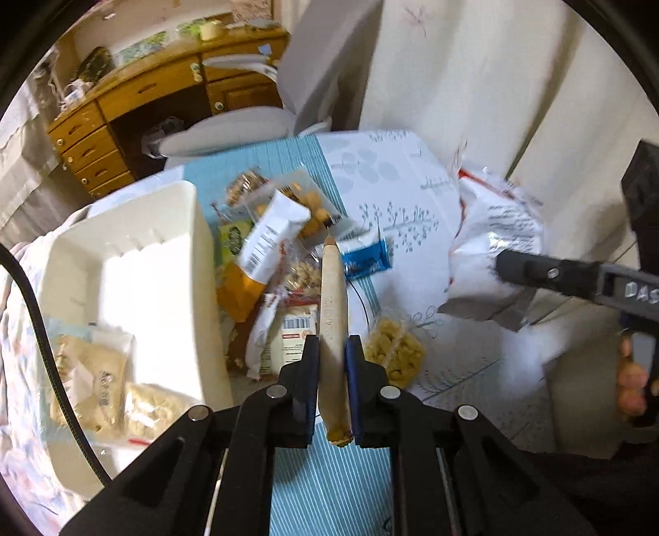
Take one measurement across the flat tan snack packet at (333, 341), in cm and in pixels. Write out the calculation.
Physical size ≈ 1.2 cm
Edge pixels: (319, 342), (345, 341)
Size in pixels = √((345 - 319)² + (342 - 341)²) = 26 px
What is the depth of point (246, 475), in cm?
4.4
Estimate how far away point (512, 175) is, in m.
0.24
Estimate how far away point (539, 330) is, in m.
0.26
